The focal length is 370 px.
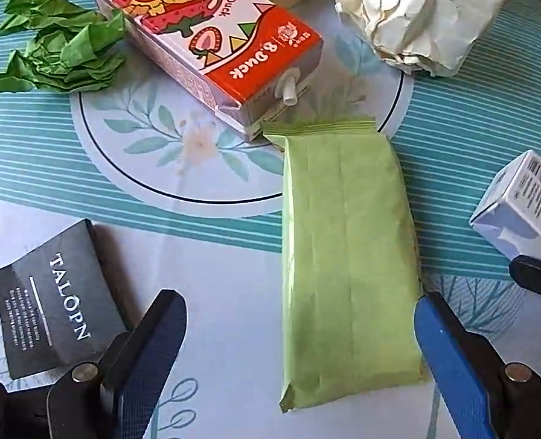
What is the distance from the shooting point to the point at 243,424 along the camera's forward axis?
0.484 feet

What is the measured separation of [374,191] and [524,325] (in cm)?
10.7

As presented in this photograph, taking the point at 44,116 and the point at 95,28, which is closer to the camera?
the point at 95,28

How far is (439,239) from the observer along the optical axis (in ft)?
0.533

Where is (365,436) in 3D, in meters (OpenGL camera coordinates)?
(0.041, -0.099, -0.143)

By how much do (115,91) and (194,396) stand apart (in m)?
0.164

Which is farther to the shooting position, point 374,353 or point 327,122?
point 327,122

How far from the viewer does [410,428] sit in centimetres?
14.3

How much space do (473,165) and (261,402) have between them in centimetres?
15.5

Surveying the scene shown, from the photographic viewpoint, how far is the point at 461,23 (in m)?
0.133

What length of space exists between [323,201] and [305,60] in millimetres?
63

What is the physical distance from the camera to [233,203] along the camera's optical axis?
0.170m

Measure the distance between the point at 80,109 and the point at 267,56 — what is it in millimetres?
117

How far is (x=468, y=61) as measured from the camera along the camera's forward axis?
0.186 metres

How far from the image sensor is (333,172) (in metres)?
0.153

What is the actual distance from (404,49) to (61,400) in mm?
193

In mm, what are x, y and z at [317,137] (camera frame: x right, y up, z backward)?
(20, 36, -156)

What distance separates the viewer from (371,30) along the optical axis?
15.9 centimetres

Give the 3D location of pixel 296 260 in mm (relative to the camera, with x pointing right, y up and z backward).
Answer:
(10, -16, -146)

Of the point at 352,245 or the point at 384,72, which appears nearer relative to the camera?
the point at 352,245

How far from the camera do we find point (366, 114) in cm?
17.8
